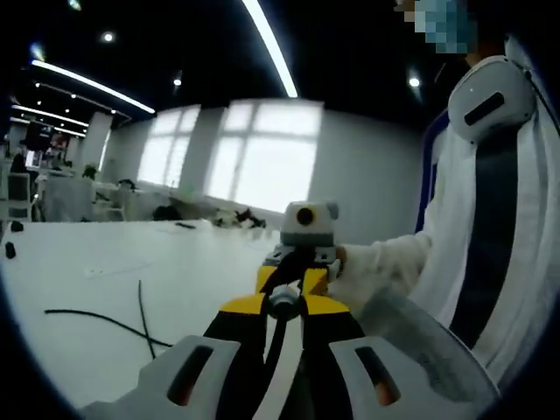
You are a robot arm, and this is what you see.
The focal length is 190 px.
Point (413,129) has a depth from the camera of 202 centimetres.
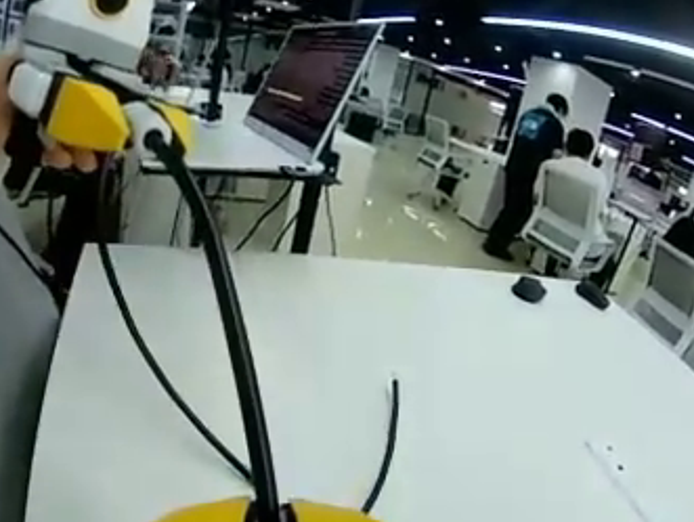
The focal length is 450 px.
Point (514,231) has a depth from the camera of 360 centimetres.
